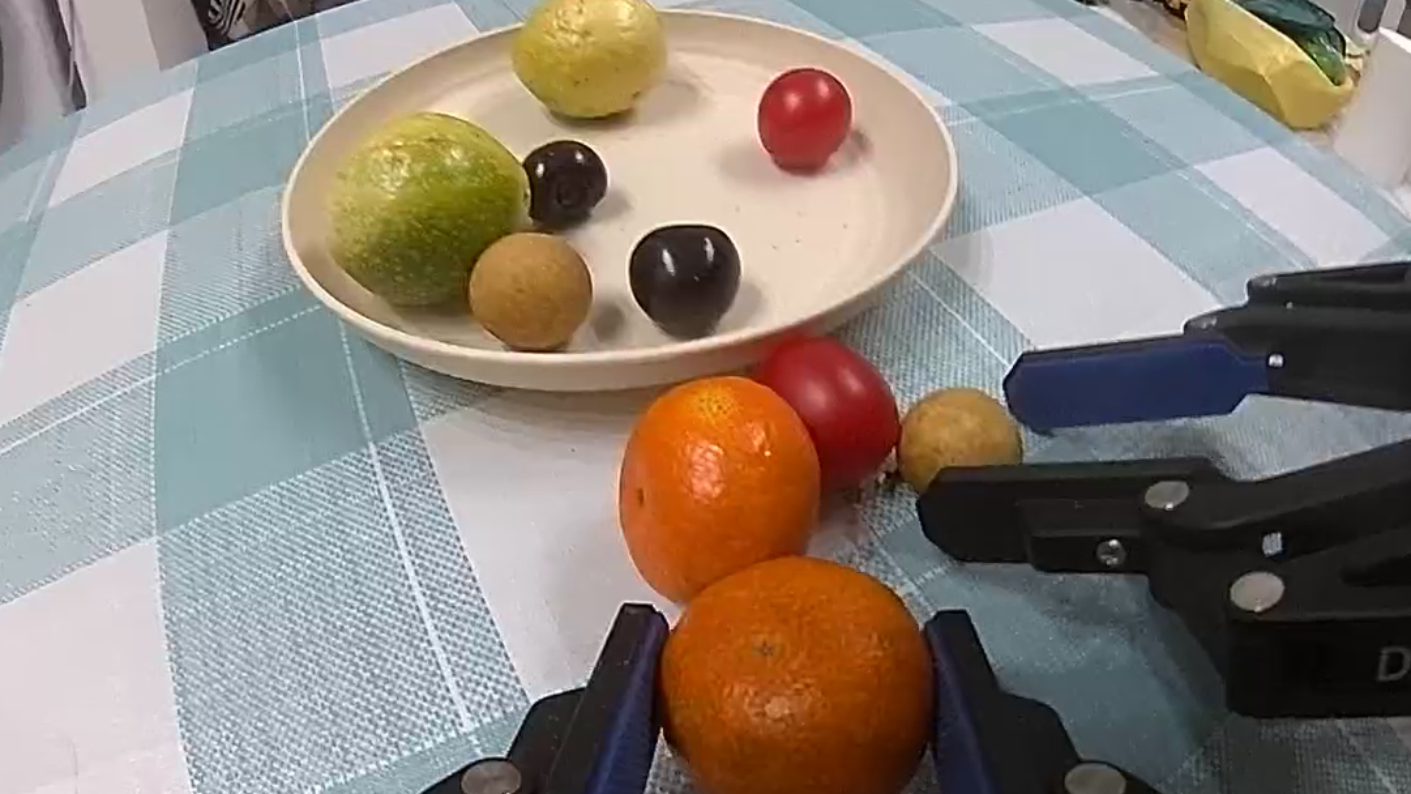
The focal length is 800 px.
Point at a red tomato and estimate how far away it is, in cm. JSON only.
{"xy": [806, 119], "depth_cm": 23.2}
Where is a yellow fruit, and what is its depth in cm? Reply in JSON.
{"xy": [590, 50], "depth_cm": 23.2}
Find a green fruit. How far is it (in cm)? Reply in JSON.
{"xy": [424, 206], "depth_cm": 16.5}
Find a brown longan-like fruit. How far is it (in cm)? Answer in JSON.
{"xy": [531, 291], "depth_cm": 17.0}
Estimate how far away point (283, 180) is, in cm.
24.1
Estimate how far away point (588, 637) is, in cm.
14.4
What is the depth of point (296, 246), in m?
0.175
